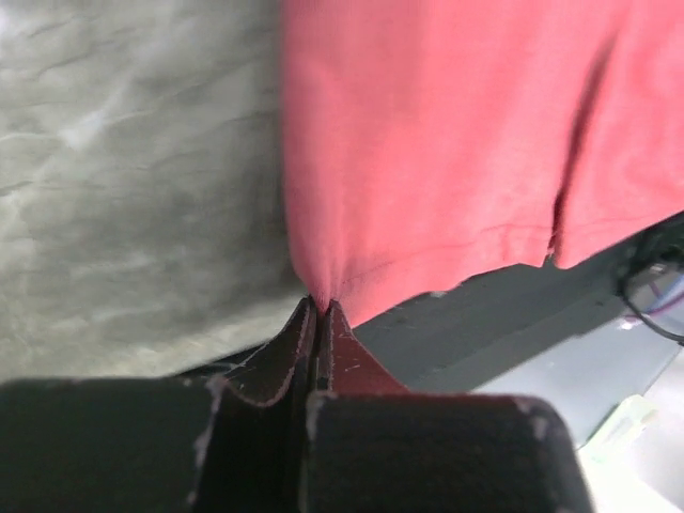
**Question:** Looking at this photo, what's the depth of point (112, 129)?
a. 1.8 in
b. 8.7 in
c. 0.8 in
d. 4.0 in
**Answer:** d

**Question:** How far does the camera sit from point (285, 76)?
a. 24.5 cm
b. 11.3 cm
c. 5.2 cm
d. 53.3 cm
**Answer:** b

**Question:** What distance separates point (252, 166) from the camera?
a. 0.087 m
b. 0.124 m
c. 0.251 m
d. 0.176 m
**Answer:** b

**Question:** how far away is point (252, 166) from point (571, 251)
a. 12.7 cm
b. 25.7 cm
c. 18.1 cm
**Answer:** c

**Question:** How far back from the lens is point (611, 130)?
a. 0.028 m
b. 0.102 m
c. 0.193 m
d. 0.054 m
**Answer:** c

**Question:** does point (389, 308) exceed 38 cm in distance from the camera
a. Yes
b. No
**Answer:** b

